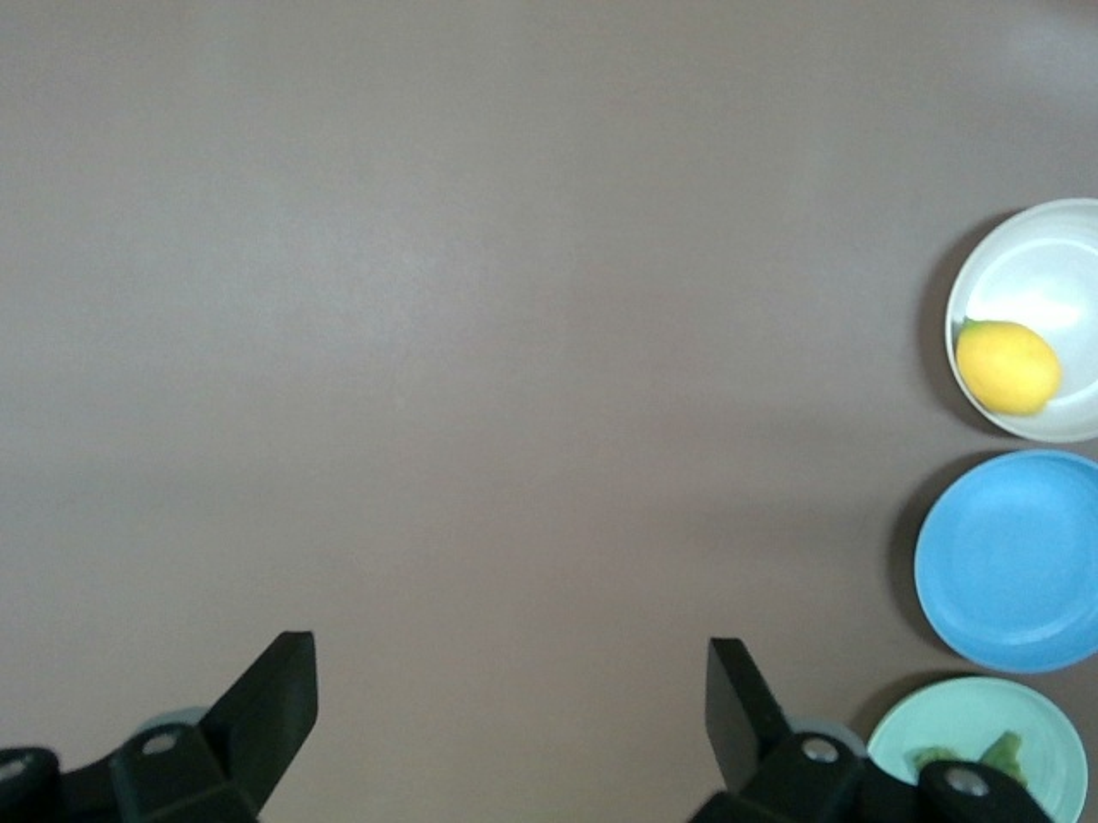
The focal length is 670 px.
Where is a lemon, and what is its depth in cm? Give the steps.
Location: (1007, 367)
Opposite edges: (1008, 321), (1008, 414)
Size in the image = 414 - 321 = 93 px
True size ~ 7.5 cm
Depth = focal length * true size / size in the image = 670 * 7.5 / 93 = 54.0 cm
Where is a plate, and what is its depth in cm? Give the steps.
Location: (1007, 540)
Opposite edges: (1006, 455), (1006, 671)
Size in the image = 671 - 455 = 216 px
True size ~ 19.3 cm
Depth = focal length * true size / size in the image = 670 * 19.3 / 216 = 59.9 cm
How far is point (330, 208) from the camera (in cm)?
58.2
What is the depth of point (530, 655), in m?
0.622
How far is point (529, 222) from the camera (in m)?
0.578
